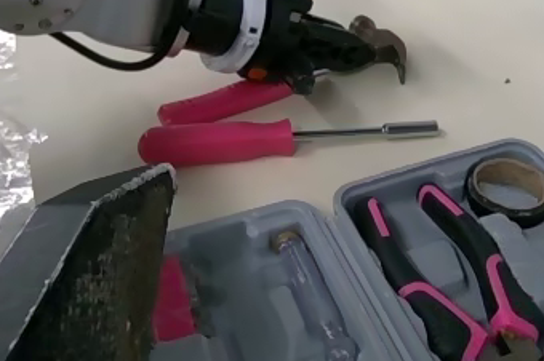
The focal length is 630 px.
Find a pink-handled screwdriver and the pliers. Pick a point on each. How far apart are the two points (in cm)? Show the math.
Pink-handled screwdriver: pixel (236, 141), depth ≈ 35.5 cm
Pliers: pixel (498, 352), depth ≈ 24.6 cm
Gap in the image plane ≈ 14.7 cm
Depth gap = 35.5 − 24.6 = 10.9 cm
Straight-line distance = √(gap in the image plane² + depth gap²) = √(14.7² + 10.9²) = 18.3 cm
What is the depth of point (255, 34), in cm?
36.3
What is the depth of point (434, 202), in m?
0.303
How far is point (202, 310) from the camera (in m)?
0.262
